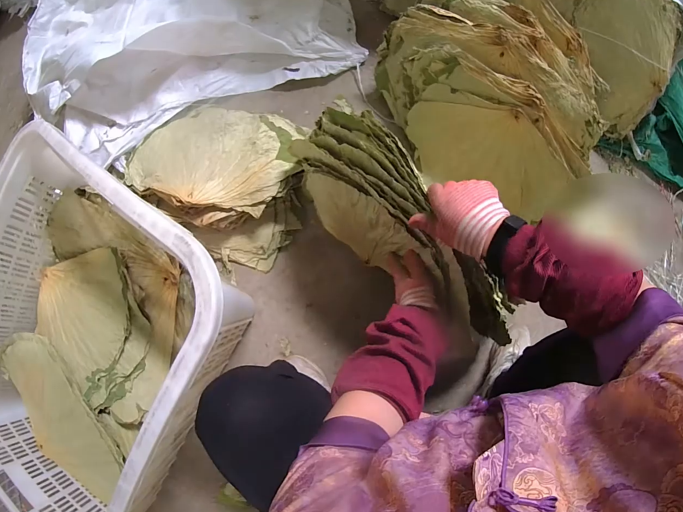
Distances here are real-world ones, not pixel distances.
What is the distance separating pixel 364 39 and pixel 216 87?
43.6 cm

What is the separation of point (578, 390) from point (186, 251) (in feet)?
1.43

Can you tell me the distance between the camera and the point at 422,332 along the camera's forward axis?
0.43 m

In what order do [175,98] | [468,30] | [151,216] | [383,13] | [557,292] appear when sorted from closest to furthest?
[557,292]
[151,216]
[468,30]
[175,98]
[383,13]

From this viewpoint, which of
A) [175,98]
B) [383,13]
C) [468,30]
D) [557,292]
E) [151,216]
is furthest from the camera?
[383,13]

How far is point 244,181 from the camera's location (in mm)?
678

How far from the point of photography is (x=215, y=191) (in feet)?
2.18

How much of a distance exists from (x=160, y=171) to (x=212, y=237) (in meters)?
0.21

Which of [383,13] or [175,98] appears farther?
[383,13]

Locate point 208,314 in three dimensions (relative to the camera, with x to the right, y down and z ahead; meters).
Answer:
(-0.139, 0.063, 0.332)

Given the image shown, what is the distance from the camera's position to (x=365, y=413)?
13.57 inches

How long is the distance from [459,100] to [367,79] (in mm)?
287

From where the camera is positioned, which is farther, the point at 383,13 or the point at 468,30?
the point at 383,13

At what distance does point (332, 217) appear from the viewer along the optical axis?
665mm

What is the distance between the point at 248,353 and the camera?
0.70m

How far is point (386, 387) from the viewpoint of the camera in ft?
1.19

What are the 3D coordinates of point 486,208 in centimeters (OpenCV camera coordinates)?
(17.4, -5.5, 37.3)

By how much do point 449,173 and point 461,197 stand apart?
0.37 m

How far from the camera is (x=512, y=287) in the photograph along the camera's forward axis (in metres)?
0.34

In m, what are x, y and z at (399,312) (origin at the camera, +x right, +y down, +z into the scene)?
(0.077, 0.077, 0.445)

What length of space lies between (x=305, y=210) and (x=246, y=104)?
13.70 inches

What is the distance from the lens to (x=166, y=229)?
0.35 metres

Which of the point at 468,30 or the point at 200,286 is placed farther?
the point at 468,30
